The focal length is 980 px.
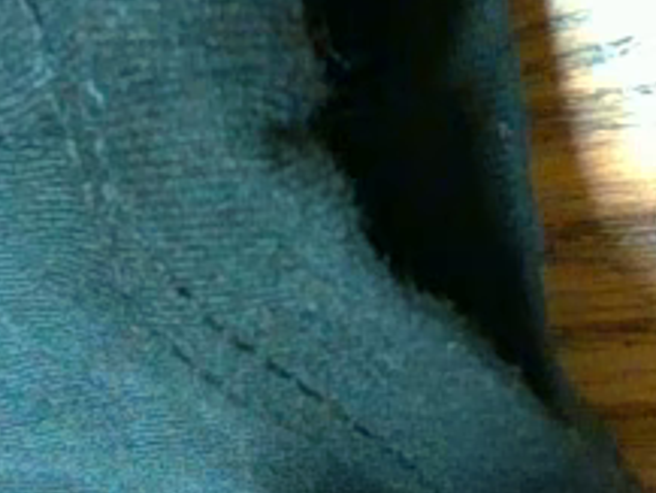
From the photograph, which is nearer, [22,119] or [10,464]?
[22,119]

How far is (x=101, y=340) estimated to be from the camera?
0.09m

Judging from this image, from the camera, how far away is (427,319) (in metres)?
0.08

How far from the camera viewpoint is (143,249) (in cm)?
8.4

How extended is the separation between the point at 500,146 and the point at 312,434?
0.03 m

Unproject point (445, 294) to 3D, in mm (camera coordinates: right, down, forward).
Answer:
(10, 4, 80)

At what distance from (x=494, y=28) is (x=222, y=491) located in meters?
0.05

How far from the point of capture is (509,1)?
0.07 metres

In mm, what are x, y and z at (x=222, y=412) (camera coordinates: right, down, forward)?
(-9, 15, 90)

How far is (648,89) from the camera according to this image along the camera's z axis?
0.236 feet

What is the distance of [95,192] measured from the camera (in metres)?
0.08

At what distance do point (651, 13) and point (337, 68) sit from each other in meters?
0.02

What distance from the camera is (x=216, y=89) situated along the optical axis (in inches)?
2.89

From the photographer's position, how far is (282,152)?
0.243 ft

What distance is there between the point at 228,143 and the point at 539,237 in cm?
2.6

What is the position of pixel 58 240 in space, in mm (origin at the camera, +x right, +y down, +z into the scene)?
(-23, 0, 87)

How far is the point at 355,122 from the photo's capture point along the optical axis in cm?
7.6

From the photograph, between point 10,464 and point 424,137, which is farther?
point 10,464

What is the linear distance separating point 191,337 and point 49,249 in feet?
0.05
